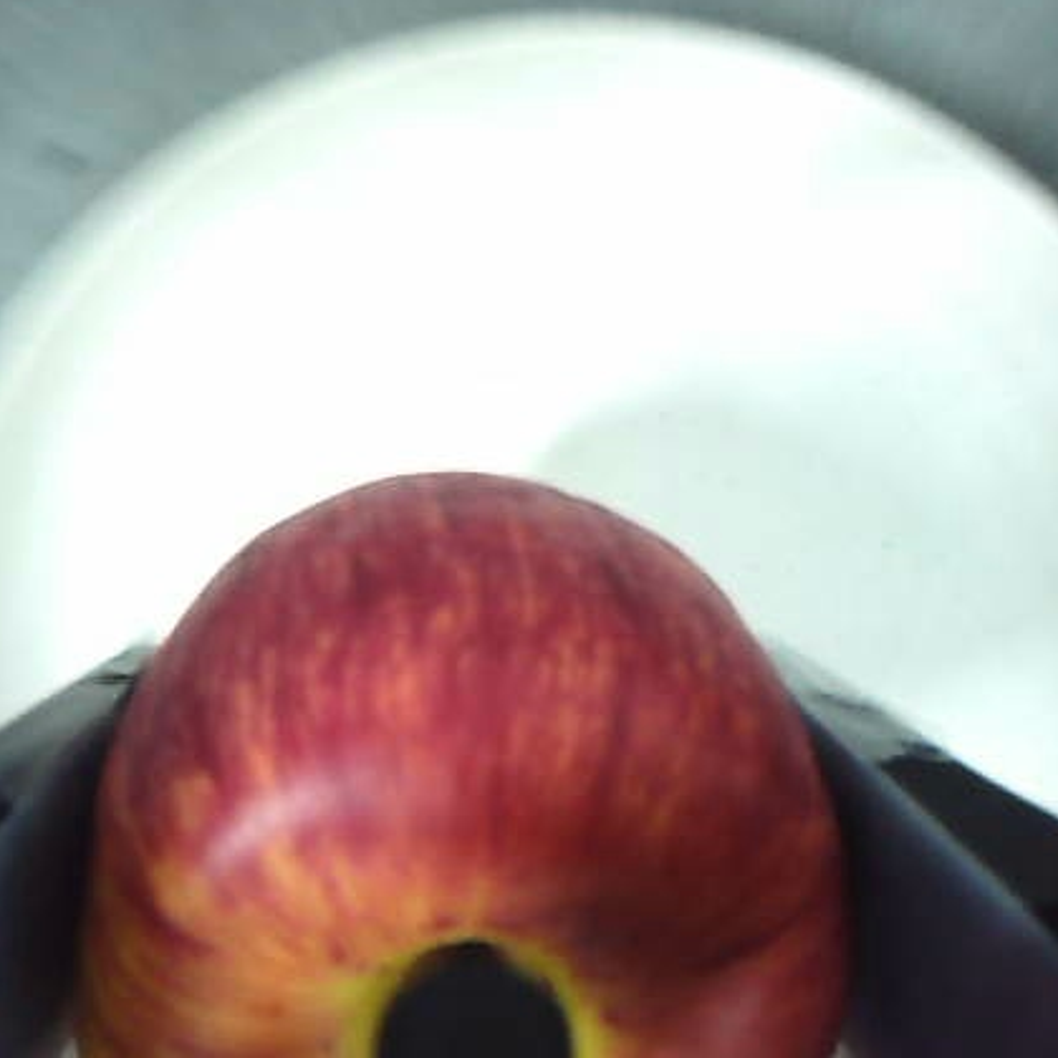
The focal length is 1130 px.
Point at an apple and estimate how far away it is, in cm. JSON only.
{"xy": [463, 715], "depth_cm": 8.2}
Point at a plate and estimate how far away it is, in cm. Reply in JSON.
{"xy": [680, 273], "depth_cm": 18.3}
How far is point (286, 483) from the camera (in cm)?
19.6
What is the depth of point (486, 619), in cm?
8.5
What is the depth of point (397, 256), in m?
0.188
